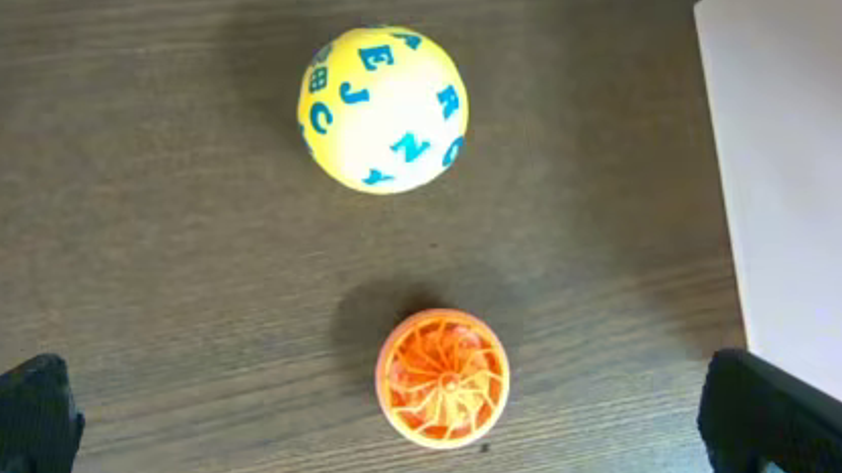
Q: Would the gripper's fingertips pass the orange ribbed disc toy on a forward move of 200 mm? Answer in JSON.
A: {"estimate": true}
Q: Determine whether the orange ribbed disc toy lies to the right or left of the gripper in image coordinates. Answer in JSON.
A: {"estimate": "right"}
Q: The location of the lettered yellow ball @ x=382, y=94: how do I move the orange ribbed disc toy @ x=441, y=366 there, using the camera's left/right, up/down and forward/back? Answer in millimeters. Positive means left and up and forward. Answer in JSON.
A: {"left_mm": 22, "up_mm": 102, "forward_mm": -20}
